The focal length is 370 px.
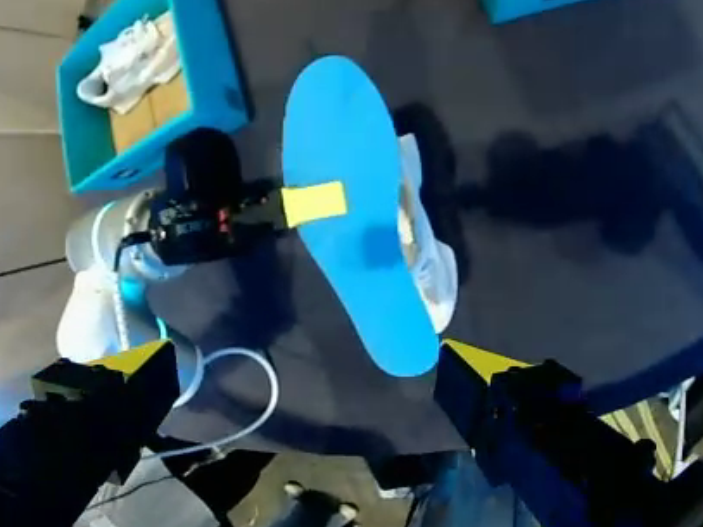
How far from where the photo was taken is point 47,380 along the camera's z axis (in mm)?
60

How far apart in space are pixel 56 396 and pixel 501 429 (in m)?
0.105

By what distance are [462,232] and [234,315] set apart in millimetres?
426

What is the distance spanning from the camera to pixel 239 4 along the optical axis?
1.631 feet

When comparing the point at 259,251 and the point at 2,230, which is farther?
the point at 2,230

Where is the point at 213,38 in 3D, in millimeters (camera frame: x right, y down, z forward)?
(-218, -360, 475)

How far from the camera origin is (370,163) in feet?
0.769

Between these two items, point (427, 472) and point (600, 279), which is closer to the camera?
point (600, 279)

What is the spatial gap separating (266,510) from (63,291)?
185.4 cm

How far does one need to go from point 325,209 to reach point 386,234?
4.4 centimetres

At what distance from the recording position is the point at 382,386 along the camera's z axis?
0.591 metres

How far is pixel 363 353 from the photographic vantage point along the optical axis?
58.6cm

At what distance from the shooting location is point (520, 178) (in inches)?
17.74

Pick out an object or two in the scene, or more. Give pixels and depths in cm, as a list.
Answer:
- shoe [425,261]: 42.4 cm
- insole [356,213]: 24.4 cm

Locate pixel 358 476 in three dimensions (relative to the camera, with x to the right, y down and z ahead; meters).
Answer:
(0.066, 1.100, 1.653)

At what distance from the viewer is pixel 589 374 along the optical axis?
479 millimetres

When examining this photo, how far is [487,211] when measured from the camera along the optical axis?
0.476 meters

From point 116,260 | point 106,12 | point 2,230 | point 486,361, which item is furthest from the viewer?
point 2,230
